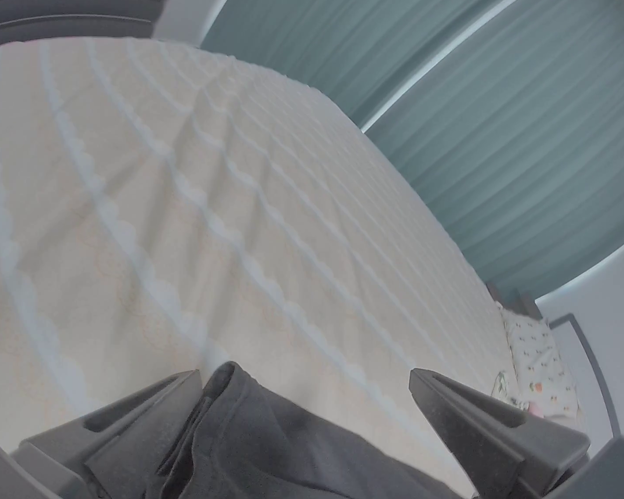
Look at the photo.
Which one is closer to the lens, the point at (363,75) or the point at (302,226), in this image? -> the point at (302,226)
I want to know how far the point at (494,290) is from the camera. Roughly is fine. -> 1405 mm
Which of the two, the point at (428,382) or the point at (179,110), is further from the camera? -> the point at (179,110)
